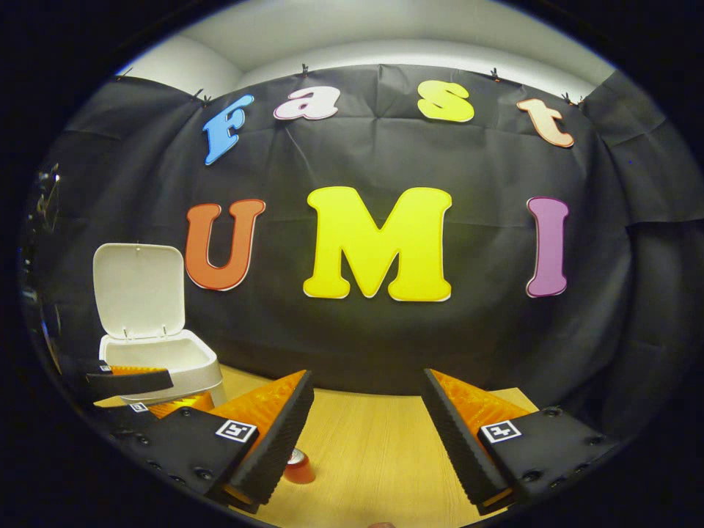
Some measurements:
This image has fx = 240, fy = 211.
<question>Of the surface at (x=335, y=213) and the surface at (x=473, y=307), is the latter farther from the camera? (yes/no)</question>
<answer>no</answer>
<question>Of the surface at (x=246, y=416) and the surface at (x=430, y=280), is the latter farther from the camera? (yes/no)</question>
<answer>yes</answer>
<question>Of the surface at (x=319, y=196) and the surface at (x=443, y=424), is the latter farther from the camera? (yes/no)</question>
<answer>no</answer>
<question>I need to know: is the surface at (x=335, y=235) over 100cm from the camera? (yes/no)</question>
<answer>no</answer>
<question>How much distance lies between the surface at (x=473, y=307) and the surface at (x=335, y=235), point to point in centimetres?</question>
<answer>They're about 40.6cm apart.</answer>
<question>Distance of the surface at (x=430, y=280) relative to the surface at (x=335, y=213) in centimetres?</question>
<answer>31.2cm</answer>
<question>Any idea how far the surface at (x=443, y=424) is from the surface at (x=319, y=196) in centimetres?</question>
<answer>Somewhere around 62.7cm.</answer>
